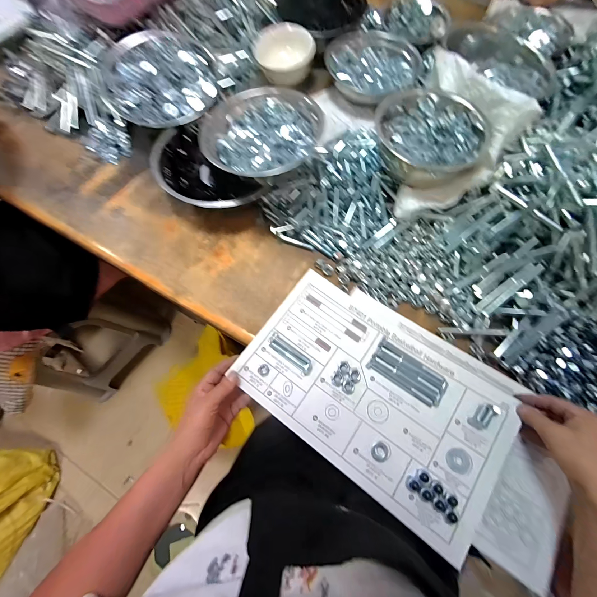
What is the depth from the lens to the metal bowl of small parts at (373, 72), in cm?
64.9
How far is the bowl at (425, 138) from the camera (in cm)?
44.0
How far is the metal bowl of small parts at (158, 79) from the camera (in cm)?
59.9
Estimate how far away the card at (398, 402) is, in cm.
41.0
